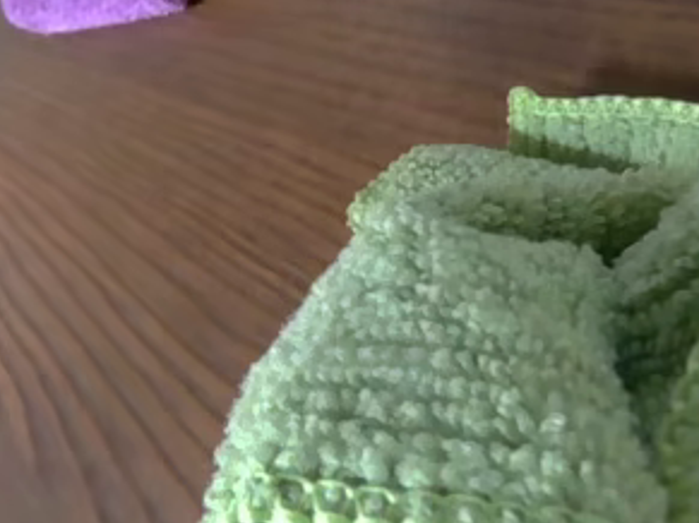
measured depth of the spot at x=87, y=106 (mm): 323
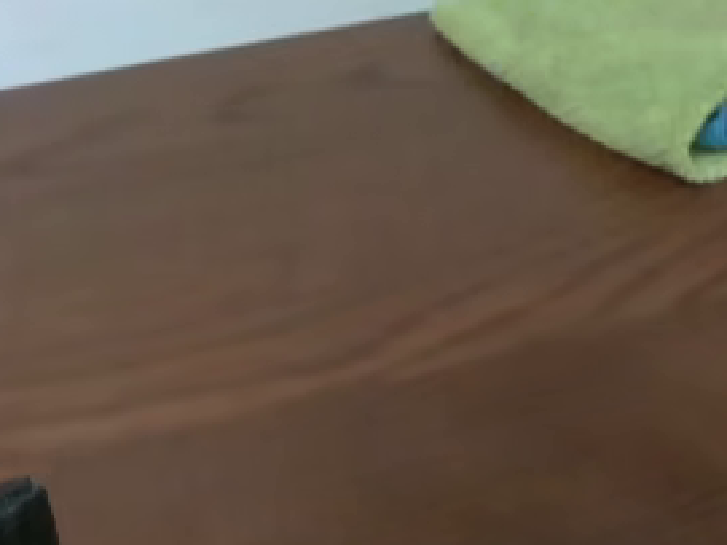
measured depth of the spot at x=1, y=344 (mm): 438
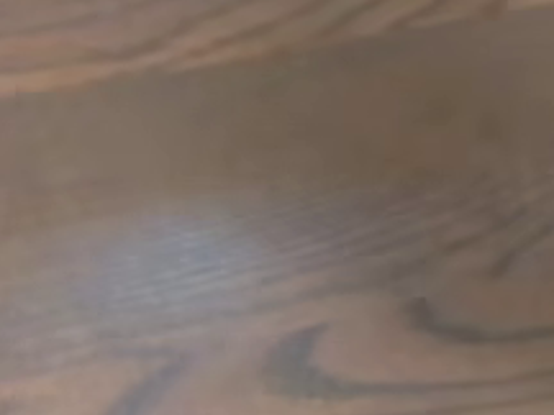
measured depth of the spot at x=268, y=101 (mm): 515
